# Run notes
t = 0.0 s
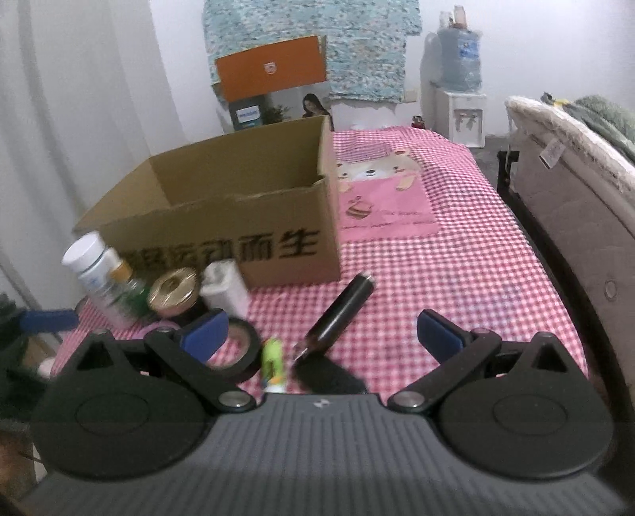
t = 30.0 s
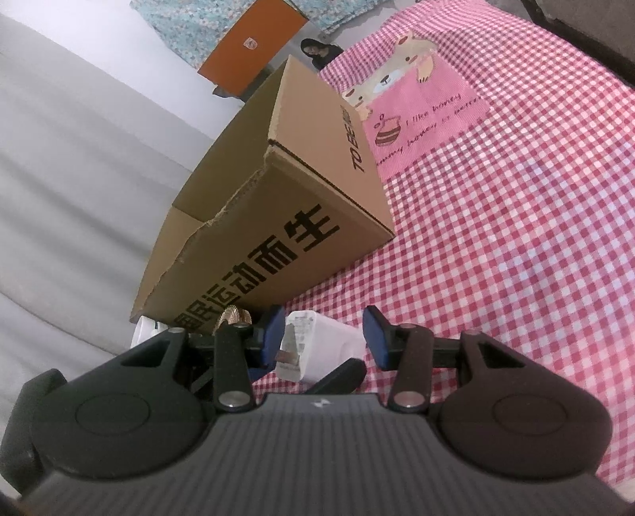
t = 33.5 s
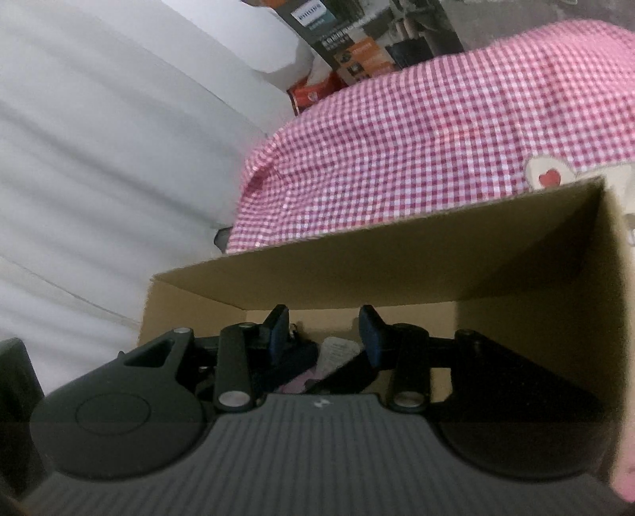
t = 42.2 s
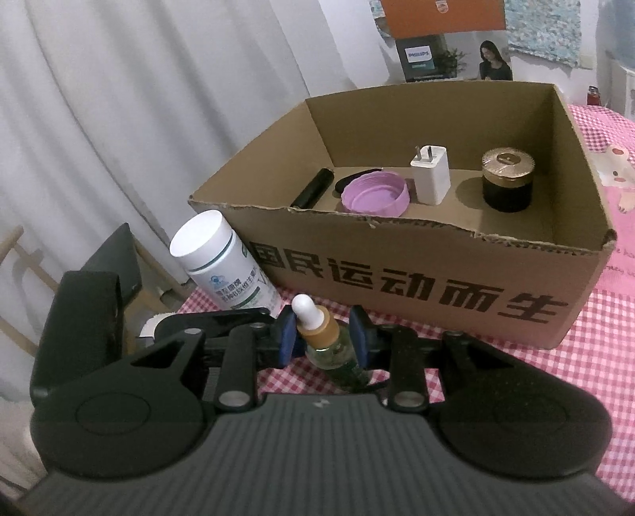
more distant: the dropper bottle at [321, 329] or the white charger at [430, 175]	white charger
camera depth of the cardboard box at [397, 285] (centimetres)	19
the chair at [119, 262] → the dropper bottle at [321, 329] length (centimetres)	72
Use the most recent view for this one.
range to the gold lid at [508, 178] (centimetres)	23
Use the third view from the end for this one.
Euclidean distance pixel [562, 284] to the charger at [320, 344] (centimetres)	13
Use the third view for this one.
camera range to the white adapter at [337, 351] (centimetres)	23
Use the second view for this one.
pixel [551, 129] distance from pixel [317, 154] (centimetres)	17
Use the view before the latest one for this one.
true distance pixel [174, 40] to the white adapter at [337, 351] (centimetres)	125
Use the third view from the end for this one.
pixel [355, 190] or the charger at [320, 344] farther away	pixel [355, 190]
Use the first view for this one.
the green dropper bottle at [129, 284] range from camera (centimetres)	23
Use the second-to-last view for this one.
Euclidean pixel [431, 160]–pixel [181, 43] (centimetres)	117
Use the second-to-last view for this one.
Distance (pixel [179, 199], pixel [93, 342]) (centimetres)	64
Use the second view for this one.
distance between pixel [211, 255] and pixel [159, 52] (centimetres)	199
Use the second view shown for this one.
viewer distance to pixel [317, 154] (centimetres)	18
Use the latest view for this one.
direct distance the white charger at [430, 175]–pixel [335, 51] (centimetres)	125
